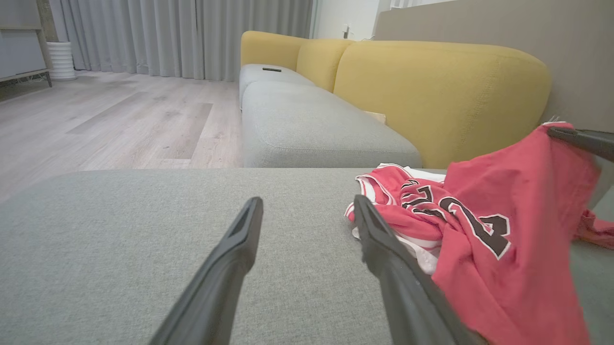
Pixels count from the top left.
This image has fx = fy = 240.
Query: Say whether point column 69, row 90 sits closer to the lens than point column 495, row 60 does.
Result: no
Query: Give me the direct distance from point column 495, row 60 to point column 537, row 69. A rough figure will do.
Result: 14 cm
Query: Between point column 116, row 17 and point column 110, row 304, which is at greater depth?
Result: point column 116, row 17
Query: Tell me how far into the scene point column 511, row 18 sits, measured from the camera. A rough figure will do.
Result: 82 cm
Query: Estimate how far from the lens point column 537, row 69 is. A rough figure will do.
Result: 64 cm
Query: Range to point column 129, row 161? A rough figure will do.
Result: 109 cm
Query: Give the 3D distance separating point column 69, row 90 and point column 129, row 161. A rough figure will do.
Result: 175 cm
